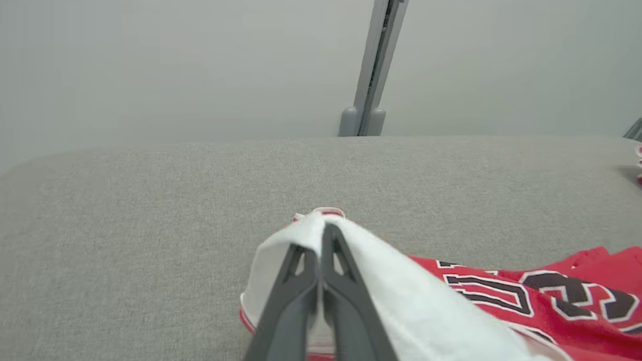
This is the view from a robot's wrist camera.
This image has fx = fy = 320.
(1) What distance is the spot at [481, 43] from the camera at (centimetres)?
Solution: About 73.0 cm from the camera.
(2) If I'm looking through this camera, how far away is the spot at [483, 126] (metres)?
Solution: Roughly 0.914 m from the viewpoint.
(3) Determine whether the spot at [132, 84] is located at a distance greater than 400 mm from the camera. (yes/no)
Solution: Yes
